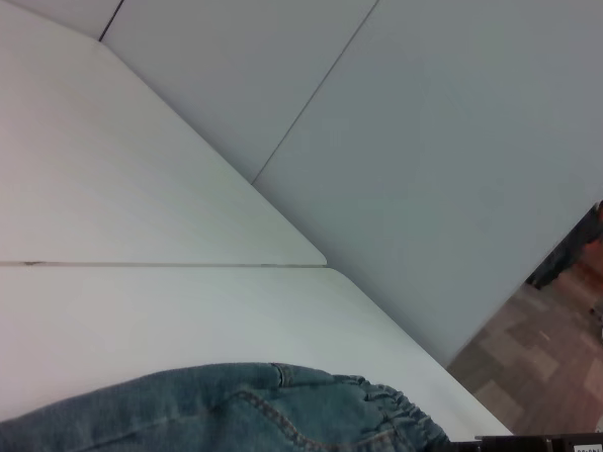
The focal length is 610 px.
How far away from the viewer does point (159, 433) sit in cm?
32.4

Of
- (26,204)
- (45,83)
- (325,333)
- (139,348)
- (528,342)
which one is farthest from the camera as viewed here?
(528,342)

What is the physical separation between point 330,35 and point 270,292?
0.41 m

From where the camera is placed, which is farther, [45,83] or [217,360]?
[45,83]

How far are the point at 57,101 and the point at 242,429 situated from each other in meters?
0.49

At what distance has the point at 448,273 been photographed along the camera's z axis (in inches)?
30.59

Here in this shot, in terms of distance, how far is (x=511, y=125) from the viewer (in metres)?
0.74

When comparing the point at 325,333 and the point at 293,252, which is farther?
the point at 293,252

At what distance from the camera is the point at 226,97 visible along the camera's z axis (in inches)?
36.84

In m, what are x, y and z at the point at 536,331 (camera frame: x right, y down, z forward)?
(1.785, 0.801, 4.703)

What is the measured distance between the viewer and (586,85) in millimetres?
706

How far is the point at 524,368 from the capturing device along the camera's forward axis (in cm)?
365.9

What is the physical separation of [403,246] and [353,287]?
8.4cm

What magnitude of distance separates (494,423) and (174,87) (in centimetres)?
67.5

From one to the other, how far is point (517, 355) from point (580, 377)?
0.81m

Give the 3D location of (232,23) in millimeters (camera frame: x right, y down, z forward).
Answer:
(-103, -302, 929)

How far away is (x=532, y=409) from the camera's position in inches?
123.52

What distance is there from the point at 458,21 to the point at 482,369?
2.70m

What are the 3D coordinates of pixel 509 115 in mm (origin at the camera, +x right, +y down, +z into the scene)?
(248, -132, 742)

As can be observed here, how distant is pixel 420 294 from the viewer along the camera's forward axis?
2.600 ft

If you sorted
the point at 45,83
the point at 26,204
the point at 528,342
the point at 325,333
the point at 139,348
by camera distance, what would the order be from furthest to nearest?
the point at 528,342
the point at 45,83
the point at 325,333
the point at 26,204
the point at 139,348

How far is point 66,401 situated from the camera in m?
0.30
